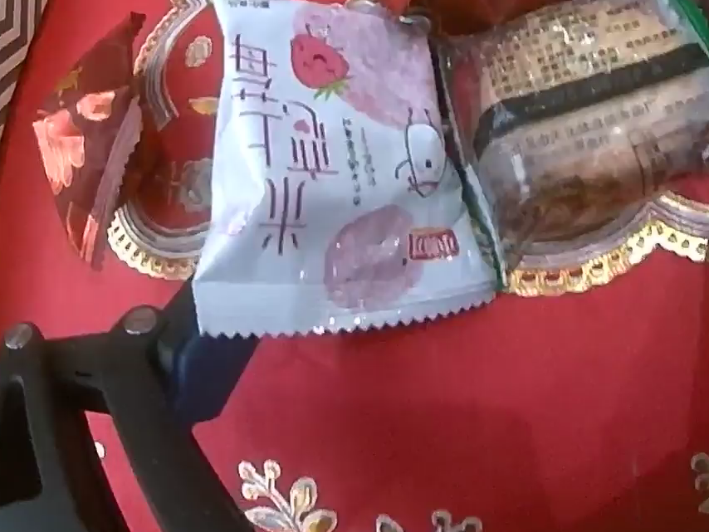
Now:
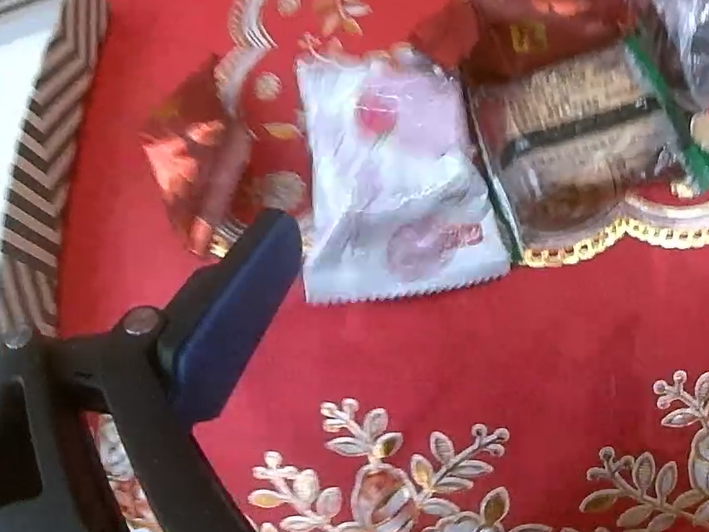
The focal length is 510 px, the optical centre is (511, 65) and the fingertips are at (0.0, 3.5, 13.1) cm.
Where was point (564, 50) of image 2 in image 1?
out of view
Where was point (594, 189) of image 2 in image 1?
[610, 183]
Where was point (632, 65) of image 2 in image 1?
[664, 6]
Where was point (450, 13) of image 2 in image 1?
out of view
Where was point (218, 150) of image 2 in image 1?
[112, 127]
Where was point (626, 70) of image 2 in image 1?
[656, 11]
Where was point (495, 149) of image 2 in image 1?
[468, 126]
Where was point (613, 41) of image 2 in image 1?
out of view
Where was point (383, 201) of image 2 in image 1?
[320, 184]
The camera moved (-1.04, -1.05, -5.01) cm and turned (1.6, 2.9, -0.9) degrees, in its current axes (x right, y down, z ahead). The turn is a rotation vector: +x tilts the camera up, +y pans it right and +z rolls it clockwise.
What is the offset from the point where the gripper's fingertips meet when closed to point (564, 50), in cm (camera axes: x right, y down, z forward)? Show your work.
In image 1: out of view, so can't triangulate
Depth: about 17.1 cm
Right of the camera = (x - centre x) * depth / focal length = (564 - 511) * 17.1 / 510 = 1.8 cm
Down from the camera = (y - centre y) * depth / focal length = (50 - 65) * 17.1 / 510 = -0.5 cm
Offset = (right, down, depth) - fingertips = (1.8, -0.5, 17.1) - (0.0, 3.5, 13.1) = (1.8, -4.0, 4.0) cm
Between the fingers? no
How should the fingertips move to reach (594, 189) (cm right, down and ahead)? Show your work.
In image 1: (610, 183)
Lens distortion: small
Without the rotation = (610, 183) rotated by (-1.6, -2.9, 0.9) degrees = (582, 198)
Disparity in x = 582 - 594 = -12 px
Pixels from centre = 582 - 511 = 71 px
Depth = (focal length * move right - pixels from centre * move ahead) / disparity = (510 * (-1.04) - 71 * (-5.01)) / (-12) = (-530.4 - (-355.71)) / (-12) = -174.69 / (-12) = 14.6 cm
Right of the camera: about 2.4 cm
Down from the camera: about 3.7 cm
Offset = (right, down, depth) - fingertips = (2.4, 3.7, 14.6) - (0.0, 3.5, 13.1) = (2.4, 0.2, 1.5) cm
Between the fingers? maybe
